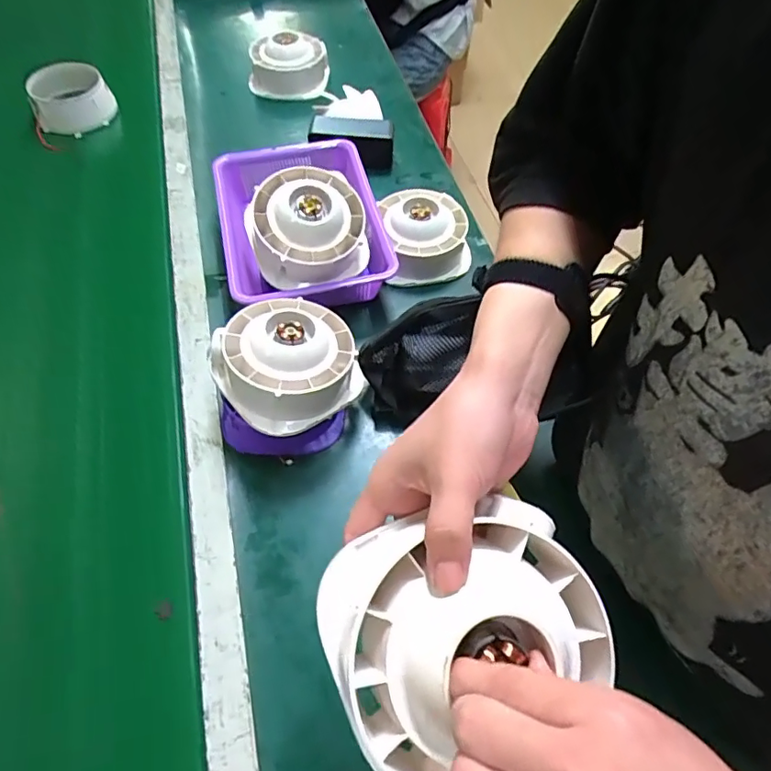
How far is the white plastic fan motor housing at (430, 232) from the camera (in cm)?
71.2
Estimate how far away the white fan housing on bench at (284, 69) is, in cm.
100.4
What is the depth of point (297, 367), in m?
0.500
